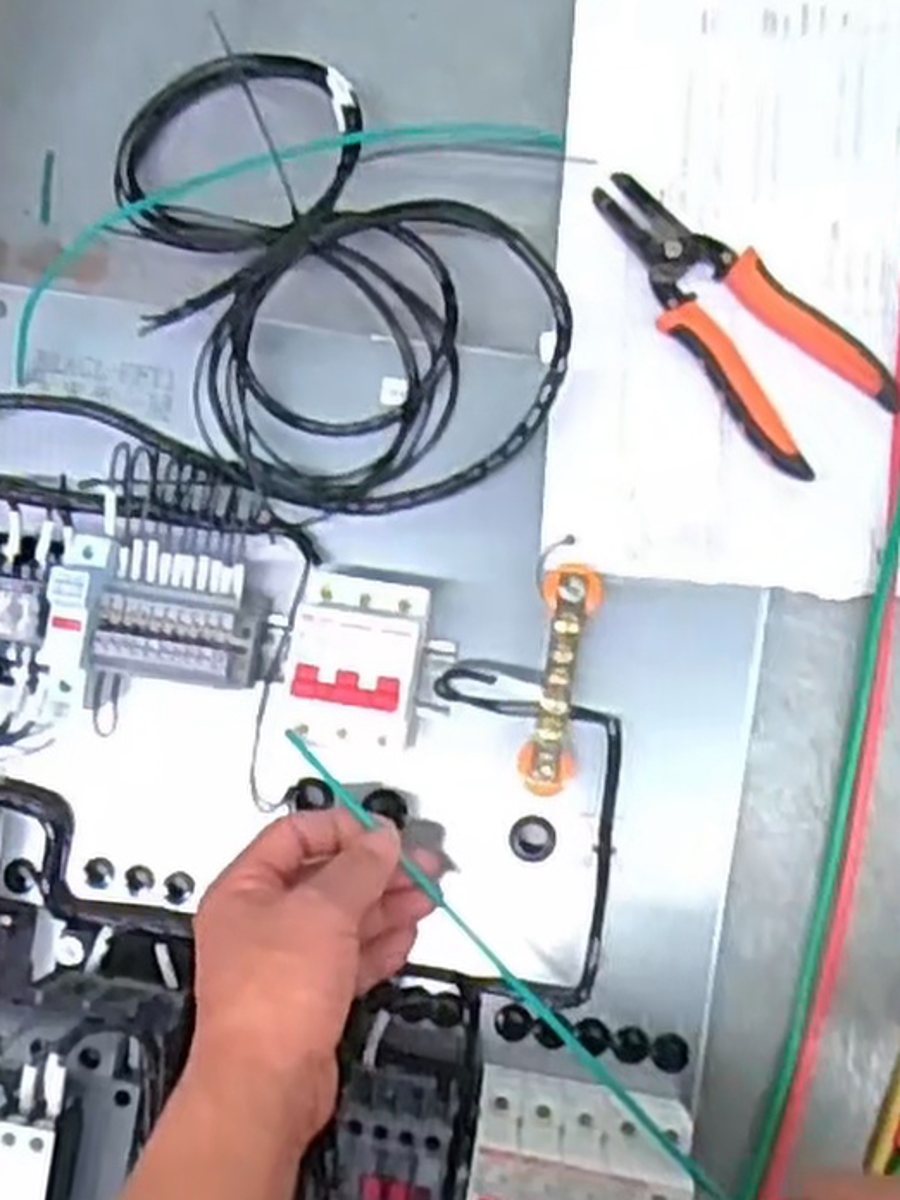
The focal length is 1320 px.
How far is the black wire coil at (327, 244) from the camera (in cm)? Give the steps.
Edge pixels: (126, 126), (509, 463)
Physical size: about 24.3 cm
Size in pixels = sqrt((509 - 126)^2 + (463 - 126)^2) = 510 px
Depth = focal length * physical size / size in pixels = 1320 * 24.3 / 510 = 62.9 cm
